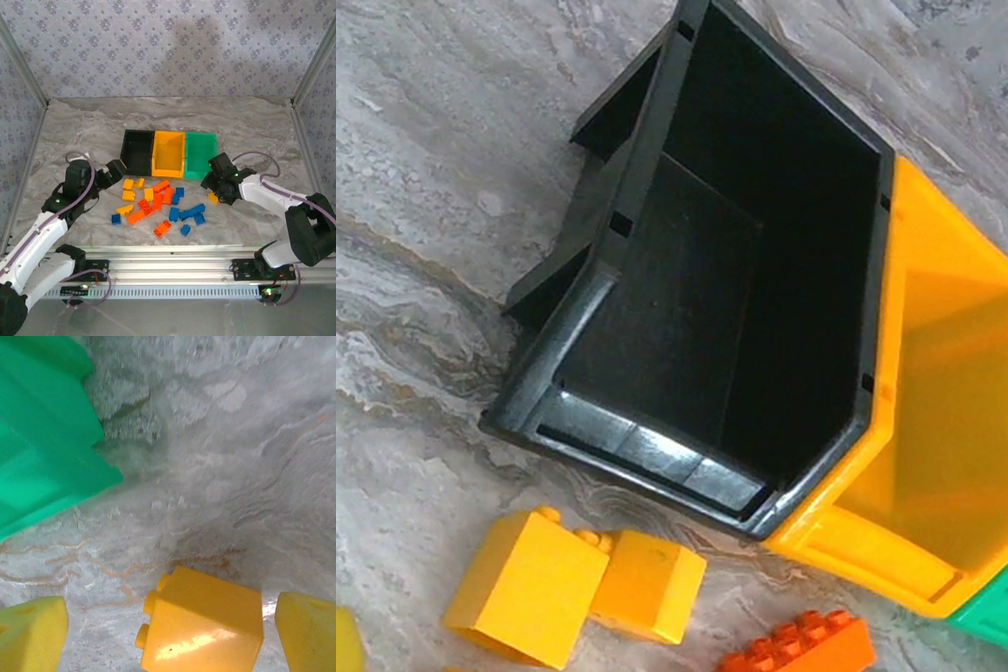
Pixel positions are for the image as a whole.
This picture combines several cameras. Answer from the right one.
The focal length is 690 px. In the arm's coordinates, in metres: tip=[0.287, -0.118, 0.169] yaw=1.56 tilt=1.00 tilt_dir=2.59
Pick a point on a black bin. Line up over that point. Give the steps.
Black bin: pixel (703, 264)
Going straight down, the gripper lands at: (384, 643)
Gap right in the picture ≈ 0.117 m
Gap up in the picture ≈ 0.171 m
Picture right, in the arm's axes = (cos(yaw), sin(yaw)) = (cos(1.56), sin(1.56)) = (0.011, 1.000)
Picture up, in the arm's axes = (-sin(yaw), cos(yaw)) = (-1.000, 0.011)
Move = gap right × picture right + gap up × picture up = 0.117 × (0.011, 1.000) + 0.171 × (-1.000, 0.011) = (-0.170, 0.119) m
Target = tip + move = (0.287, -0.118) + (-0.170, 0.119) = (0.117, 0.001) m
Distance to move = √((-0.170)² + 0.119²) = 0.208 m
Lined up to begin with (within 0.02 m)? 0.208 ≥ 0.02, so no
